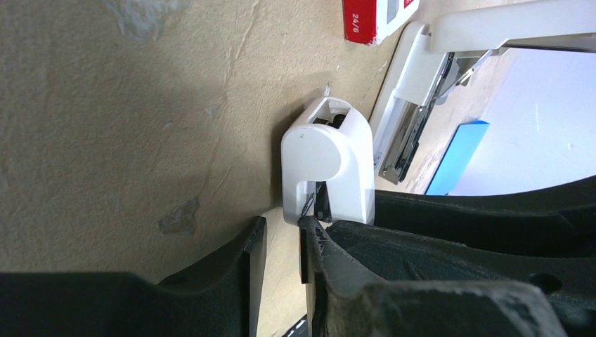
Along the approach direction, how far must the gripper still advance to reach the box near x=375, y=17? I need it in cm. Roughly is fine.

Around 4 cm forward.

On which side, left or right, of the fingers is the box?

It's right for the box.

